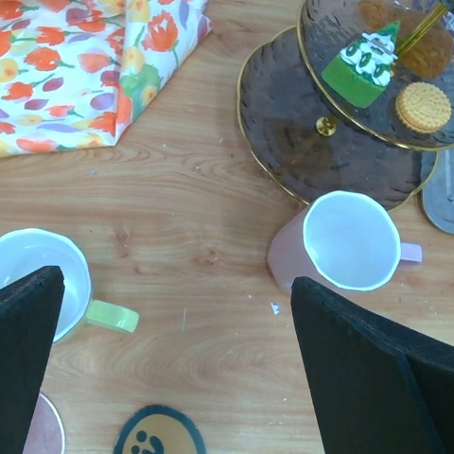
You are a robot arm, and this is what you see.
To list the yellow-green mug at [30, 250] after the green cake when naming things across the image from one edge to the other, which edge, right or left, do you begin at? -> Right.
After rotating the photo 90 degrees clockwise, is the yellow-green mug at [30, 250] lower or higher than the green cake? -> Higher.
Suppose the planner flips the frame vertically. Which side, right or left, holds the pink mug at [337, 246]? -> Right.
Measuring sideways from the pink mug at [337, 246], which edge of the frame, right or left, could a ruler reach only in the longest distance? -> Left.
